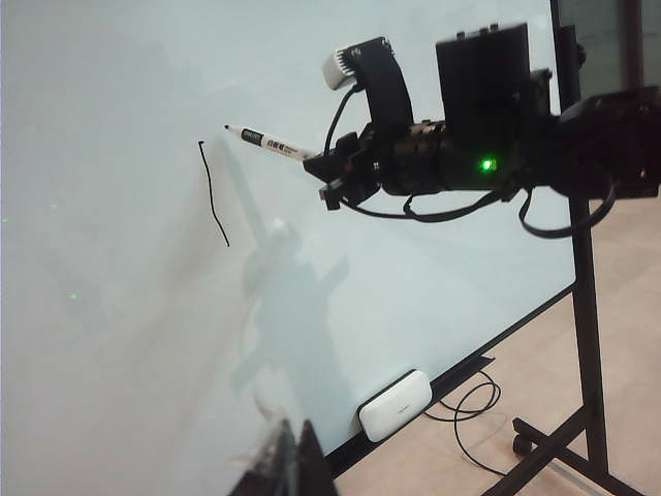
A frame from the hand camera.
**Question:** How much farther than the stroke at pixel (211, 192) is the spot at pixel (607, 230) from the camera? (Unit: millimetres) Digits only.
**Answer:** 1900

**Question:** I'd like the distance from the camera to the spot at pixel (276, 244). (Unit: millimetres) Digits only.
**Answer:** 598

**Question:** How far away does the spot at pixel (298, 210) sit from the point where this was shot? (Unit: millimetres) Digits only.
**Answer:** 604

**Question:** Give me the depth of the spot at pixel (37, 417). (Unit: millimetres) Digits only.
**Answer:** 501

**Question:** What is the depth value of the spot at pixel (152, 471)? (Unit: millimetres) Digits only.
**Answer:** 579

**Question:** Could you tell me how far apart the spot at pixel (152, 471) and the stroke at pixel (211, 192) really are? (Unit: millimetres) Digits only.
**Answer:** 351

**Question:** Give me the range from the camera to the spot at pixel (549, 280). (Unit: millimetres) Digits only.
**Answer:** 904

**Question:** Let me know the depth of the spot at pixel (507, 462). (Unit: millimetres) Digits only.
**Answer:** 1399

